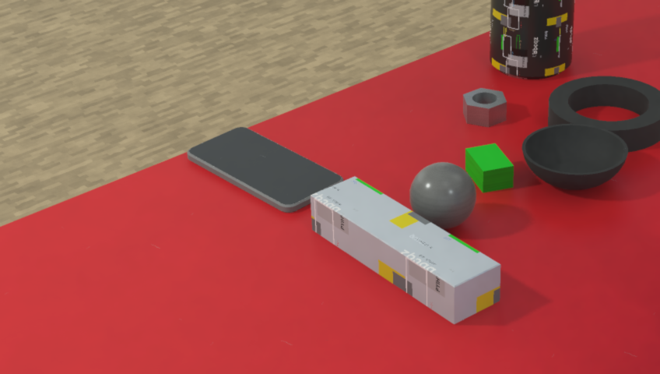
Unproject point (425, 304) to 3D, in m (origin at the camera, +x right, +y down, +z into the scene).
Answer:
(0.075, 0.092, 1.180)

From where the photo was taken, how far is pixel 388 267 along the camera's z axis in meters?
1.205

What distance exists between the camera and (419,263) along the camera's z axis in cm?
116.8

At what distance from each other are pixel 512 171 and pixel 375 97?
220mm

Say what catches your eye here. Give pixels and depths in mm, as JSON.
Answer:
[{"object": "bowl", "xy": [574, 155], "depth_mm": 1365}, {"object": "ball", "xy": [443, 195], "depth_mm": 1242}]

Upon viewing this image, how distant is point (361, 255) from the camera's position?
4.042 ft

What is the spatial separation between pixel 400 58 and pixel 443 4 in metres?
0.295

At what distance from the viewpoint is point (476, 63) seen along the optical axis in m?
1.553

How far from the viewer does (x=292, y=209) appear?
1307mm

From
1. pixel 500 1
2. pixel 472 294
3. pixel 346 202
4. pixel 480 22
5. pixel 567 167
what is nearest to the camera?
pixel 472 294

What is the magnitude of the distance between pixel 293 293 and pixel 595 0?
650mm

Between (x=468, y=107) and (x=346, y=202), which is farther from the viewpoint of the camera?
(x=468, y=107)

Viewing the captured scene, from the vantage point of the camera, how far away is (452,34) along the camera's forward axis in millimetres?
3222

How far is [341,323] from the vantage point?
3.820 feet

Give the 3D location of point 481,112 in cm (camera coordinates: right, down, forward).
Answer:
(14.5, -7.1, 142.7)

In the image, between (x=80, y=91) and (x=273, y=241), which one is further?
(x=80, y=91)

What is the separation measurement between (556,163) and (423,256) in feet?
0.783

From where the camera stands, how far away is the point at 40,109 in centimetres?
299.0
